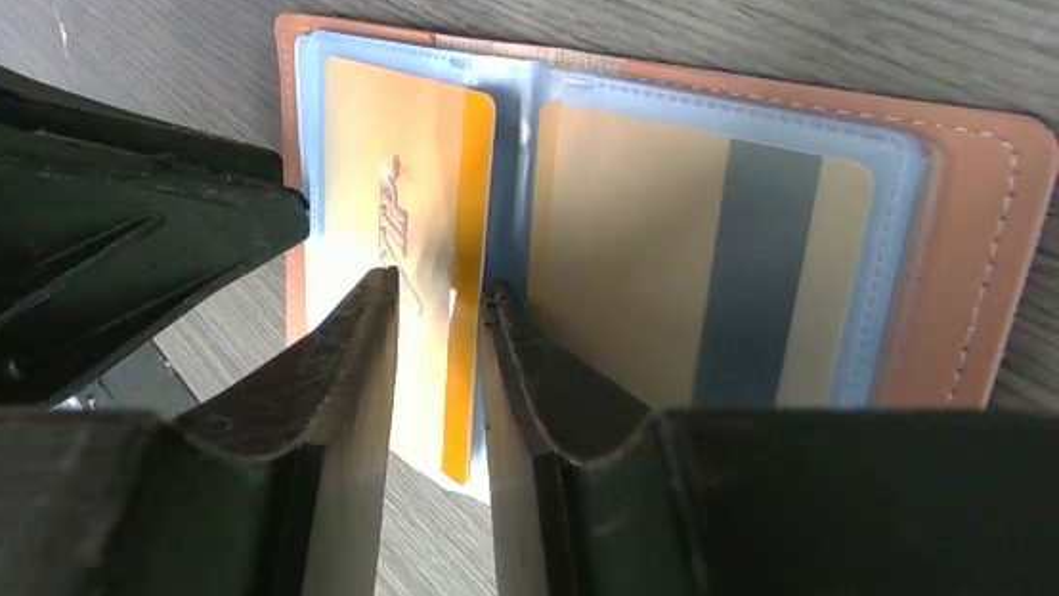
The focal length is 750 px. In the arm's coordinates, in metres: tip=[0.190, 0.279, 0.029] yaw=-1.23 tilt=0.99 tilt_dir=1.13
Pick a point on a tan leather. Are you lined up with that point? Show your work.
Tan leather: at (993, 157)
Where the gripper would land if lowered vertically: (466, 280)
Error right in the image ~ 0.085 m
Error up in the image ~ 0.037 m
Image right, in the arm's axes = (cos(yaw), sin(yaw)) = (cos(-1.23), sin(-1.23)) = (0.334, -0.942)
Image up, in the arm's axes = (-sin(yaw), cos(yaw)) = (0.942, 0.334)
Move = error right * image right + error up * image up = 0.085 * (0.334, -0.942) + 0.037 * (0.942, 0.334) = (0.063, -0.068) m
New position = tip + move = (0.190, 0.279) + (0.063, -0.068) = (0.253, 0.211) m
Distance to move = sqrt(0.063**2 + (-0.068)**2) = 0.093 m
Lined up (within 0.02 m)? 0.093 >= 0.02, so no
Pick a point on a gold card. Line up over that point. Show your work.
Gold card: at (406, 138)
Where the gripper would land if lowered vertically: (466, 280)
Error right in the image ~ -0.018 m
Error up in the image ~ 0.027 m
Image right, in the arm's axes = (cos(yaw), sin(yaw)) = (cos(-1.23), sin(-1.23)) = (0.334, -0.942)
Image up, in the arm's axes = (-sin(yaw), cos(yaw)) = (0.942, 0.334)
Move = error right * image right + error up * image up = -0.018 * (0.334, -0.942) + 0.027 * (0.942, 0.334) = (0.019, 0.026) m
New position = tip + move = (0.190, 0.279) + (0.019, 0.026) = (0.209, 0.305) m
Distance to move = sqrt(0.019**2 + 0.026**2) = 0.032 m
Lined up before the move (within 0.02 m)? 0.032 >= 0.02, so no
